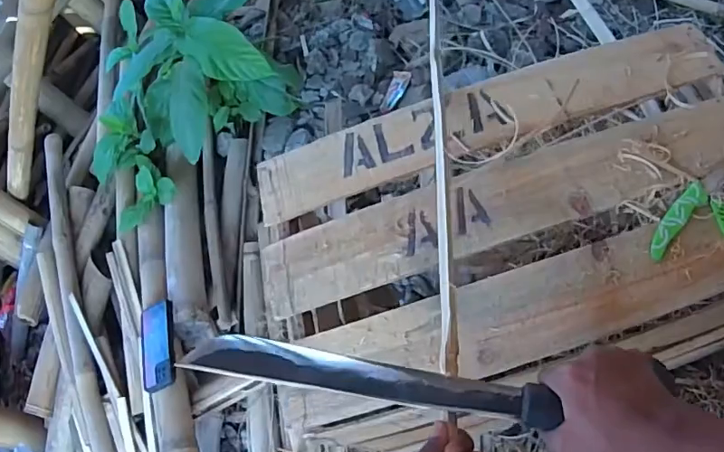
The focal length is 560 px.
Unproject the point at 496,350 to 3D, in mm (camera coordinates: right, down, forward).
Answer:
(128, 117, 510)

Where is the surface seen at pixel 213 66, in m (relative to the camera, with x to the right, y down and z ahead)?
(-0.299, -0.324, 1.057)

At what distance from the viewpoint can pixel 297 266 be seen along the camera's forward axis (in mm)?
620

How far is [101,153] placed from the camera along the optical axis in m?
1.215

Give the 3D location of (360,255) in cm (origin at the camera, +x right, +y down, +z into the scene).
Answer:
(-0.2, 3.1, 59.5)

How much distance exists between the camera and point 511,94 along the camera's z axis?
2.063 feet

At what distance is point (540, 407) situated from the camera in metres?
0.382

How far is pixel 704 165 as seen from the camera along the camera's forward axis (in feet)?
1.674

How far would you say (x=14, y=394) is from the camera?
130.1 centimetres

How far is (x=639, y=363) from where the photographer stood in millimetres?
369

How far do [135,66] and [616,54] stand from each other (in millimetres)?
1043

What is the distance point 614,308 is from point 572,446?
0.547 ft

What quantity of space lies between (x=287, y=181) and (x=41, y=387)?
0.837m

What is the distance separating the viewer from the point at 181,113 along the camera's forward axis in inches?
43.78

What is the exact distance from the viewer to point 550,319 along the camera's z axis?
1.634ft

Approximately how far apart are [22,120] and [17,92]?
9.1cm
